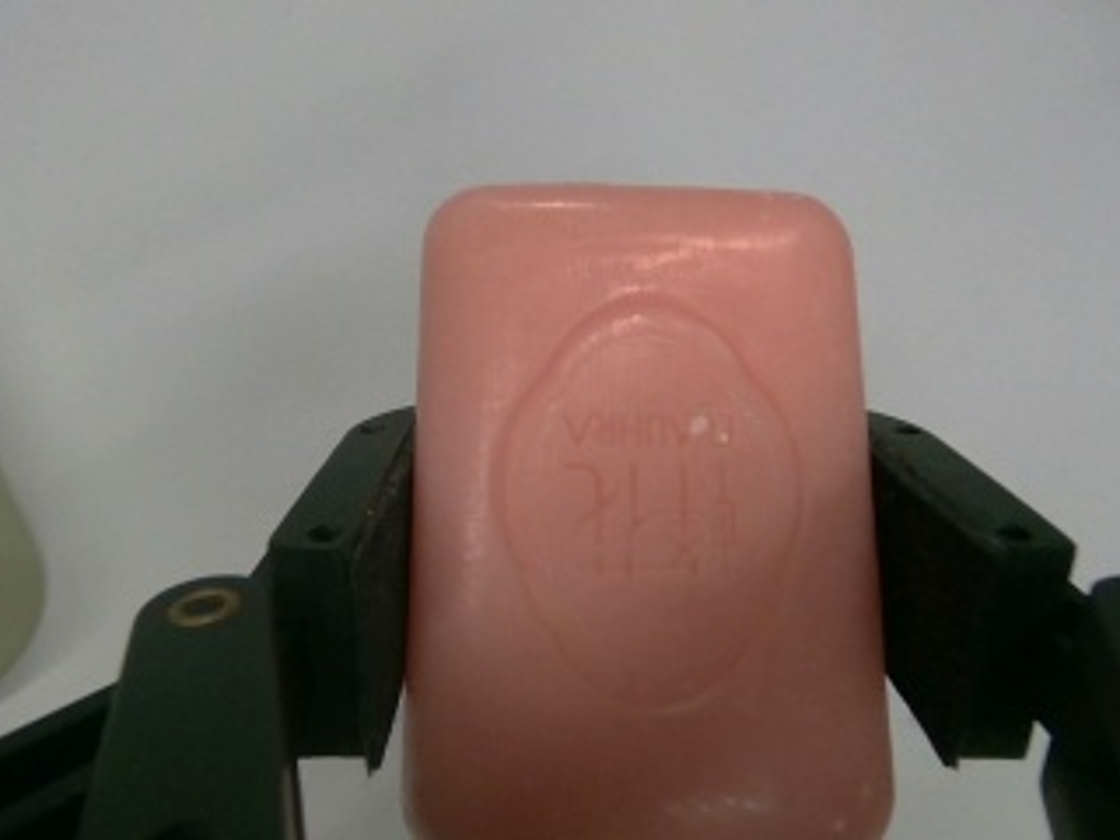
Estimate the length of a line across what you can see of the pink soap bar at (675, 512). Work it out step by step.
True size ≈ 4.9 cm
Endpoints: (418, 512), (869, 512)
Size in the image = 869 - 418 = 451 px
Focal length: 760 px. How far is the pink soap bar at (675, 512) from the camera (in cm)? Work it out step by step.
Depth = focal length * true size / size in the image = 760 * 4.9 / 451 = 8.3 cm
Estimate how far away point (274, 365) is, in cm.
17.5
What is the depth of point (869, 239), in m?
0.20
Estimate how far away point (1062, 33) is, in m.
0.22
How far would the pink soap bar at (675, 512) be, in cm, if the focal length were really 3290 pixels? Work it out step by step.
Depth = focal length * true size / size in the image = 3290 * 4.9 / 451 = 35.7 cm
